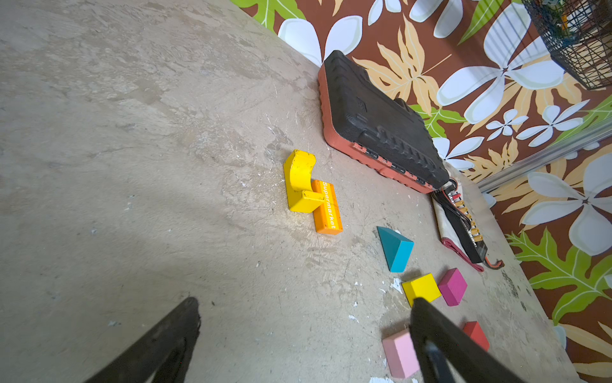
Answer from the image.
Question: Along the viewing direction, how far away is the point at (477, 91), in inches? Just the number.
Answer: 20.9

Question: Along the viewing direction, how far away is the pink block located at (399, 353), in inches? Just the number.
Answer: 7.9

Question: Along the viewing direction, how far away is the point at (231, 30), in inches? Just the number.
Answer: 12.9

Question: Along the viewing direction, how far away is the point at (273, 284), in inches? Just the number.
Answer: 7.1

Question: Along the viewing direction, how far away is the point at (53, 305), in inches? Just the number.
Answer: 4.4

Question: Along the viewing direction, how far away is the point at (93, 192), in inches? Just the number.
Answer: 5.6

